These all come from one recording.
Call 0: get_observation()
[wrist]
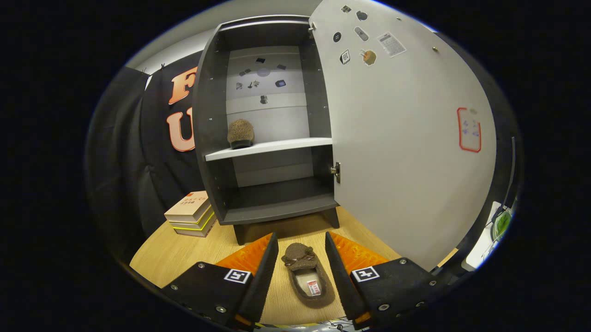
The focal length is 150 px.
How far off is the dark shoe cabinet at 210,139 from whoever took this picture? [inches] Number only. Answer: 13
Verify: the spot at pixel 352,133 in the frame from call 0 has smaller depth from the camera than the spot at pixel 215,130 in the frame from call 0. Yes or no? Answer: Yes
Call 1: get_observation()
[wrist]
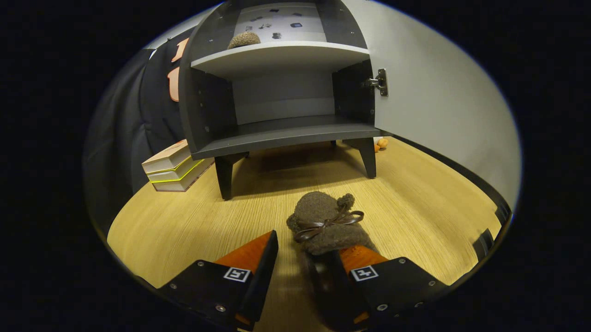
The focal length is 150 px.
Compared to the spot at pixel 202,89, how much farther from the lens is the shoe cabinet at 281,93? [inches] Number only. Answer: 8
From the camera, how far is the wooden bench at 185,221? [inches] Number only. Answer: 8
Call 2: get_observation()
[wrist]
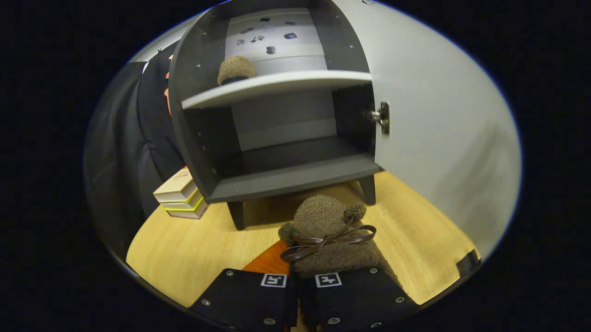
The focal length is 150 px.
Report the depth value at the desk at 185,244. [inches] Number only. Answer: 10
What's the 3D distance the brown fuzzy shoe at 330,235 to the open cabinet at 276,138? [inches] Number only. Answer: 16
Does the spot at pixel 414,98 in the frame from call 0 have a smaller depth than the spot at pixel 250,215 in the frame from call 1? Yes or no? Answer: Yes
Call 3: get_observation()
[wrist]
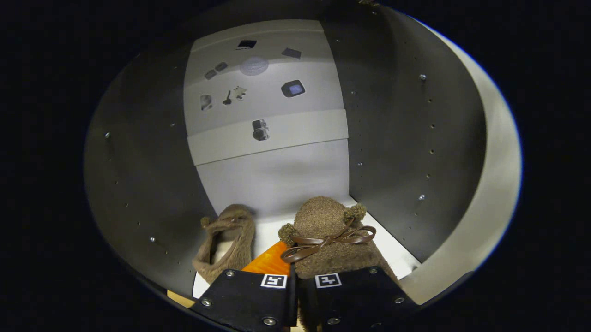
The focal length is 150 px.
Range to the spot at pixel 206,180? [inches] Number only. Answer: 11
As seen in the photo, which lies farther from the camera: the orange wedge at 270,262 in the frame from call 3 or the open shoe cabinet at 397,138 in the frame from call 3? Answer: open shoe cabinet
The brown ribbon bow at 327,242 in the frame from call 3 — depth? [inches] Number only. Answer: 4
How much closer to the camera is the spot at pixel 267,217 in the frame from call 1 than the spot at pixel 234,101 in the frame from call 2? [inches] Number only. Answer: 3
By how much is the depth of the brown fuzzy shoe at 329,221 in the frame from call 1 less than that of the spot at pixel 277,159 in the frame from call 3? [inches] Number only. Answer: 7
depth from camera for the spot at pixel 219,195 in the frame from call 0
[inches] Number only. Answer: 14
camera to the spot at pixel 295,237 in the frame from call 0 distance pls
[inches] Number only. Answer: 16
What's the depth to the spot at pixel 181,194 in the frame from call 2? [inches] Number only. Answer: 12
